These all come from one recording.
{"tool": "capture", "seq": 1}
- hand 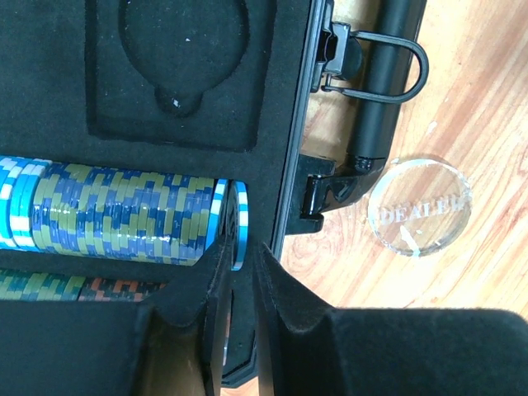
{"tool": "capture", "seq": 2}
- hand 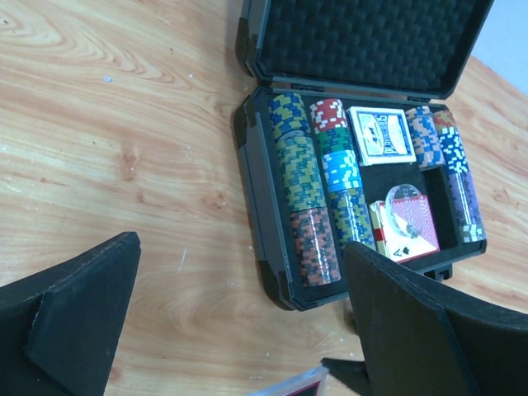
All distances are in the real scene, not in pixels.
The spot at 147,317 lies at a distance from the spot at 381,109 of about 33.3 centimeters.
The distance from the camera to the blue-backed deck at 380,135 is 40.7 centimeters.
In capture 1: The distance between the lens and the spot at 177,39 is 14.7 centimeters.
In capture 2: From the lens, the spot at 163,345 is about 28.9 centimeters away.
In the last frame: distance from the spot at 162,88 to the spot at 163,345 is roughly 23.6 centimeters
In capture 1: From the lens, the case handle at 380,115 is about 17.5 centimeters away.
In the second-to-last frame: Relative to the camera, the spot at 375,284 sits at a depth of 22.9 centimeters.
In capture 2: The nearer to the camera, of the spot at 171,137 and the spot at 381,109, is the spot at 171,137.
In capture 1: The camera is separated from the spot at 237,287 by 16.2 centimeters.
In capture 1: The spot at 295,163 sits 14.7 centimeters from the camera.
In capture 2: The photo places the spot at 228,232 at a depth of 34.5 centimeters.
